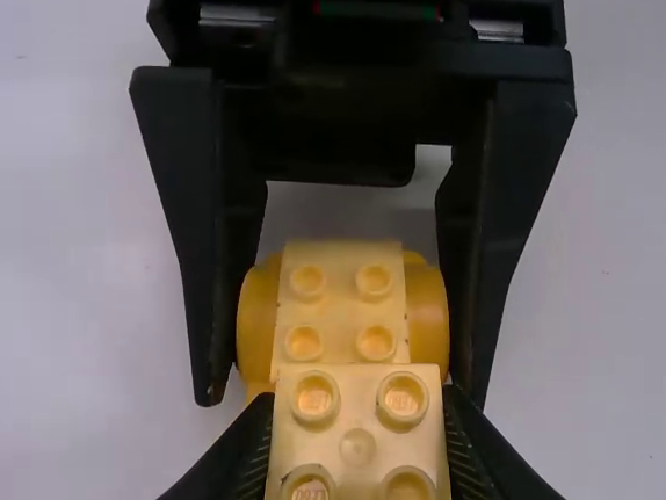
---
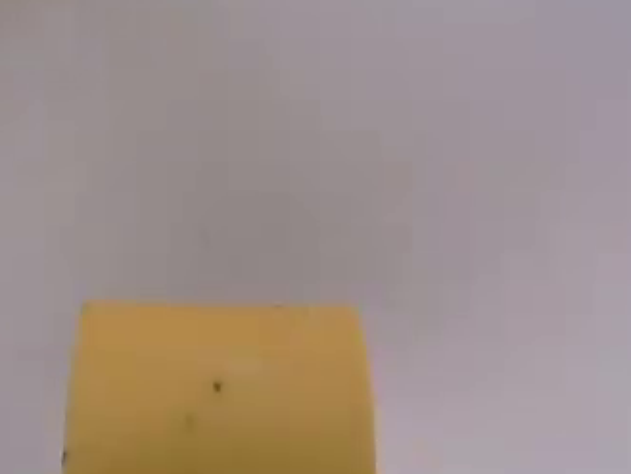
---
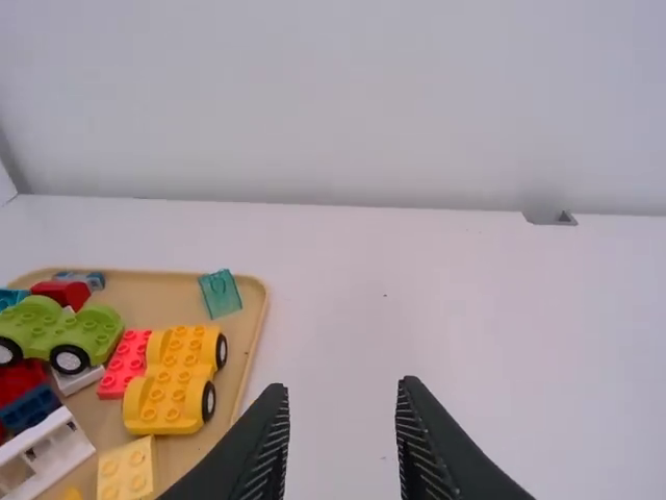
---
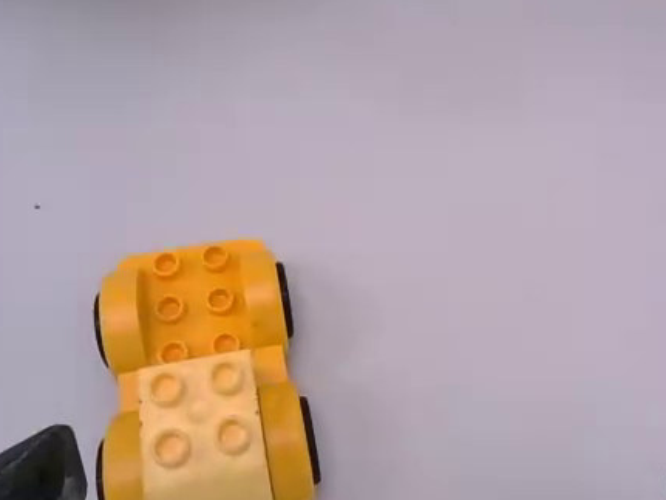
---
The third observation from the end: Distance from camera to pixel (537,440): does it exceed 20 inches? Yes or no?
No.

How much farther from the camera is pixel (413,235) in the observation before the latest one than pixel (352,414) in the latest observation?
11.8 inches.

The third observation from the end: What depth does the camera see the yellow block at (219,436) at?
3.1 inches.

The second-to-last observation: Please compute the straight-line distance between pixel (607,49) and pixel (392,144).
10.6 inches.

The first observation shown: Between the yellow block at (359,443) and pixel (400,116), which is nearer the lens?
The yellow block at (359,443).

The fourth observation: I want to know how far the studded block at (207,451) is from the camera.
6.4 inches.

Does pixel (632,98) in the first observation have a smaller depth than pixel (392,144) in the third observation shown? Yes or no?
Yes.

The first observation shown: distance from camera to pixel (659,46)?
8.8 inches.

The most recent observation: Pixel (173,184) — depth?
9.8 inches.

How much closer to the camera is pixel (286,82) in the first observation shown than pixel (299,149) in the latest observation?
6.3 inches.

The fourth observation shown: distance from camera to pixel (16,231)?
9.3 inches.

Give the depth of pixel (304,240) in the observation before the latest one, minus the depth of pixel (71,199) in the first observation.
12.4 inches.

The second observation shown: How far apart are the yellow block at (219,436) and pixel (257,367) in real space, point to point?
0.4 inches.

